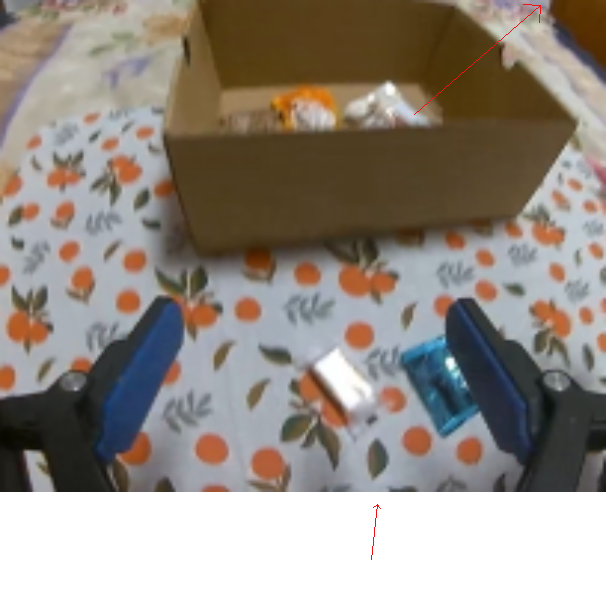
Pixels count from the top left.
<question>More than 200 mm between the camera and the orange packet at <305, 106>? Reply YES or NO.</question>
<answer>YES</answer>
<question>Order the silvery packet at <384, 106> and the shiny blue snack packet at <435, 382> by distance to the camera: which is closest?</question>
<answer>the shiny blue snack packet</answer>
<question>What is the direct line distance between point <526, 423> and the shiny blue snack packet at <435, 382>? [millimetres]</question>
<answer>around 185 mm</answer>
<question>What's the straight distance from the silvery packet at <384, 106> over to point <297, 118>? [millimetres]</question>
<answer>around 99 mm</answer>
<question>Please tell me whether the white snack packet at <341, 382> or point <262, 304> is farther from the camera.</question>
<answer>point <262, 304></answer>
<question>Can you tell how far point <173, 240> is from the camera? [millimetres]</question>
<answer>around 299 mm</answer>
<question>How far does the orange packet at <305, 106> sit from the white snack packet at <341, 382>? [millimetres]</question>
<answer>around 278 mm</answer>
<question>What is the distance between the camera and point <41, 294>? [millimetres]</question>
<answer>around 257 mm</answer>
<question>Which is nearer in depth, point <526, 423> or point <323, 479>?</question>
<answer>point <526, 423></answer>
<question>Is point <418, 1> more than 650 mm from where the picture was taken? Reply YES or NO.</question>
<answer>NO</answer>
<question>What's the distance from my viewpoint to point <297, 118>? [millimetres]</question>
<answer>around 376 mm</answer>
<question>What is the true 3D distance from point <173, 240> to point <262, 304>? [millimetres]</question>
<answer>around 93 mm</answer>
